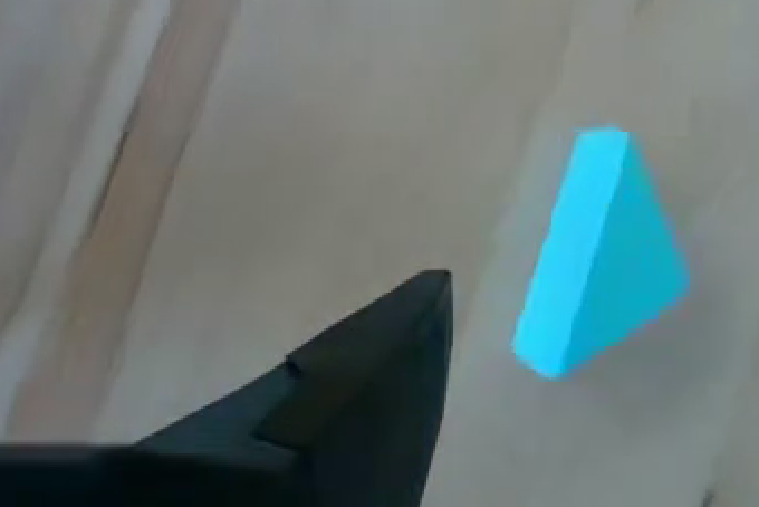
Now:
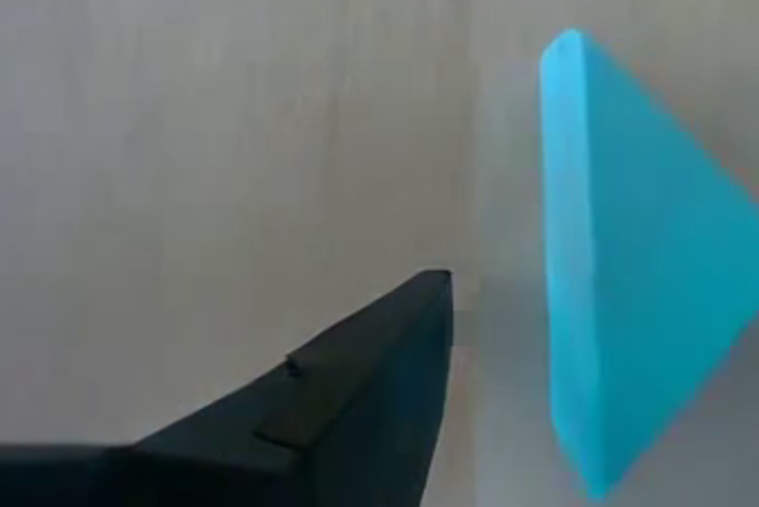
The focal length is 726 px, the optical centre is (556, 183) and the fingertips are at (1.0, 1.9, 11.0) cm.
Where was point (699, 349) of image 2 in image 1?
[635, 324]
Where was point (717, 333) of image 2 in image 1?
[640, 316]
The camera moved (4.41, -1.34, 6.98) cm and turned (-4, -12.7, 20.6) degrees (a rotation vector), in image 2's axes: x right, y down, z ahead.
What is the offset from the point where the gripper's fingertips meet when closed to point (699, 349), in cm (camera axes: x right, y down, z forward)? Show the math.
Match in image 1: (635, 324)
Lens distortion: small
Corrected for the turn = (635, 324) rotated by (4, 12.7, -20.6) degrees = (838, 211)
Parallax in x = 838 - 699 = 139 px
Pixels from centre = 838 - 556 = 282 px
Depth = (focal length * move right - pixels from centre * move ahead) / parallax = (726 * 4.41 - 282 * 6.98) / 139 = (3201.66 - 1968.36) / 139 = 1233.3 / 139 = 8.9 cm
Right of the camera = (x - centre x) * depth / focal length = (699 - 556) * 8.9 / 726 = 1.8 cm
Down from the camera = (y - centre y) * depth / focal length = (349 - 183) * 8.9 / 726 = 2.0 cm
Offset = (right, down, depth) - fingertips = (1.8, 2.0, 8.9) - (1.0, 1.9, 11.0) = (0.8, 0.1, -2.1) cm
If I closed now, would that point be between the fingertips? yes
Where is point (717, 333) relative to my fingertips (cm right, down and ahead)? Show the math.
Match in image 1: (640, 316)
Lens distortion: small
Corrected for the turn = (640, 316) rotated by (4, 12.7, -20.6) degrees = (841, 202)
Parallax in y = 202 - 333 = -131 px
Pixels from centre = 202 - 183 = 19 px
Depth = (focal length * move down - pixels from centre * move ahead) / parallax = (726 * (-1.34) - 19 * 6.98) / (-131) = (-972.84 - 132.62) / (-131) = -1105.46 / (-131) = 8.4 cm
Right of the camera = (x - centre x) * depth / focal length = (717 - 556) * 8.4 / 726 = 1.9 cm
Down from the camera = (y - centre y) * depth / focal length = (333 - 183) * 8.4 / 726 = 1.7 cm
Offset = (right, down, depth) - fingertips = (1.9, 1.7, 8.4) - (1.0, 1.9, 11.0) = (0.9, -0.2, -2.6) cm
If I closed now, would that point be between the fingertips? yes
